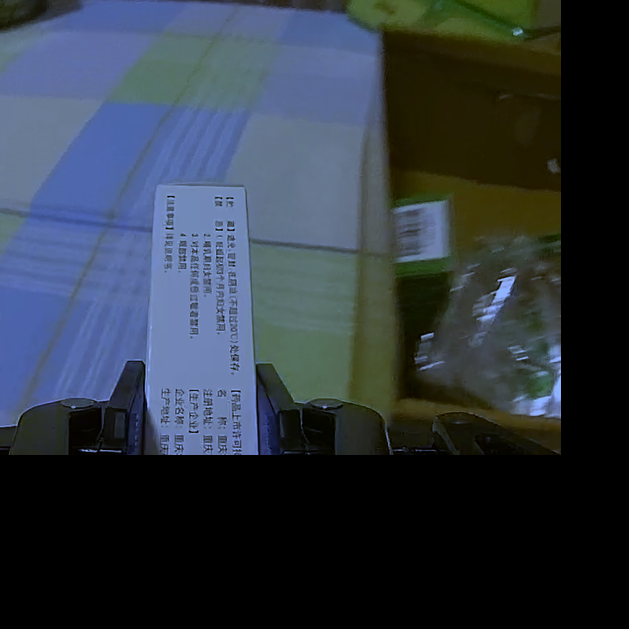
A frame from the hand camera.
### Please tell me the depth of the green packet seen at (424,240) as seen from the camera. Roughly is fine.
26 cm or so.

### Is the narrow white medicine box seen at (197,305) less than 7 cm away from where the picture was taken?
No.

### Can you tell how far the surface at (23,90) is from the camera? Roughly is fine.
Somewhere near 57 cm.

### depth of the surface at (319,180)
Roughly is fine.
I'd estimate 48 cm.

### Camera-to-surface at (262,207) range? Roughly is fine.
About 45 cm.

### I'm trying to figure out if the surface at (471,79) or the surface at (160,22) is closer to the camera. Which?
That would be the surface at (471,79).

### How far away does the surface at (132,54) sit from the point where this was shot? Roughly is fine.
It's 64 cm away.

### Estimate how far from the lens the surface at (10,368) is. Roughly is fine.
32 cm from the camera.

